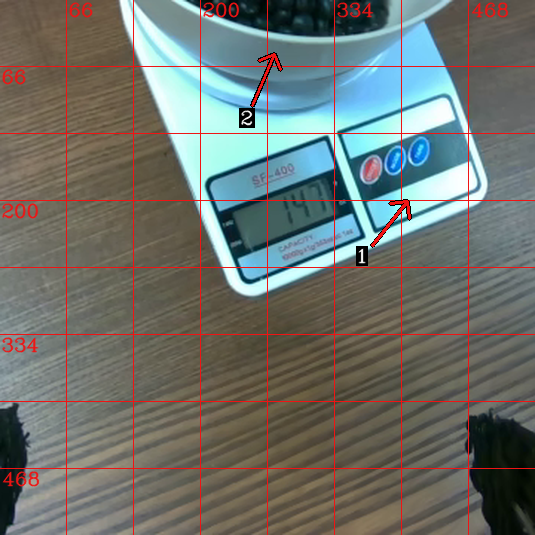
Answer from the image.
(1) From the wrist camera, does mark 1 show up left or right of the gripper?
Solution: Right.
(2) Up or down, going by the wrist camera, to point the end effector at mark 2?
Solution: Up.
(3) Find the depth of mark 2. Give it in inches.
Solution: 6.7 inches.
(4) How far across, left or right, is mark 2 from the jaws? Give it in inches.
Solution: Right: 0.2 inches.
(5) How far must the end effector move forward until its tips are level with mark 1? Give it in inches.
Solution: 6.7 inches.
